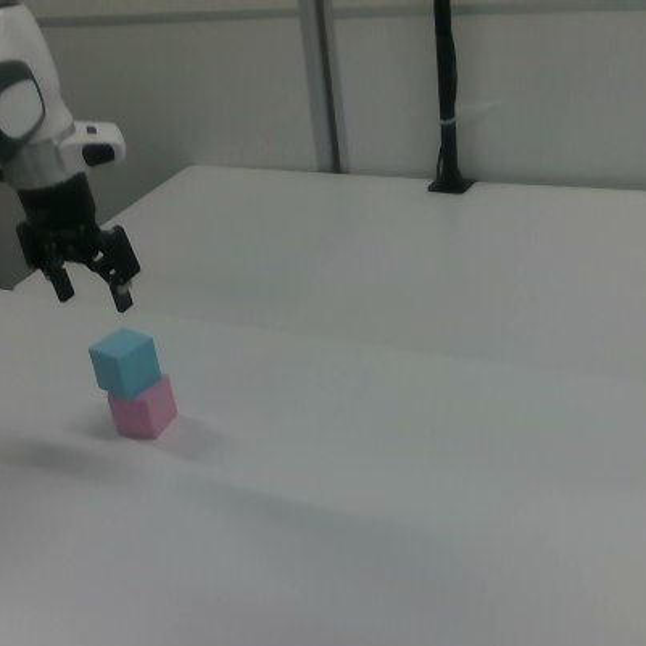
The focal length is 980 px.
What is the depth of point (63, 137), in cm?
100.7
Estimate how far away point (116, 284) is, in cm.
109.9
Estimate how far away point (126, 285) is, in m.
1.108
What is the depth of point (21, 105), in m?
0.922
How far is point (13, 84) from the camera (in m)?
0.908
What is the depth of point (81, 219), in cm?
105.9
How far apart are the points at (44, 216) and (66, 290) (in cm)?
14.1
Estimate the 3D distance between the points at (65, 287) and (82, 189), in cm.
15.3
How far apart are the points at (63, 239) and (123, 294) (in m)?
0.089
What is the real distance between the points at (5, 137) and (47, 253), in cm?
22.0
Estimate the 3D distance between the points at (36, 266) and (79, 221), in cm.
12.0
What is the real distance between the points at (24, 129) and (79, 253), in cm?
18.3
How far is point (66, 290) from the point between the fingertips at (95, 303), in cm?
4.5
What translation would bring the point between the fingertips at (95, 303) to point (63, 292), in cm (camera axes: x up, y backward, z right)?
1.4, -1.2, -4.1
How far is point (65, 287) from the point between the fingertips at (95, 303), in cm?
4.6
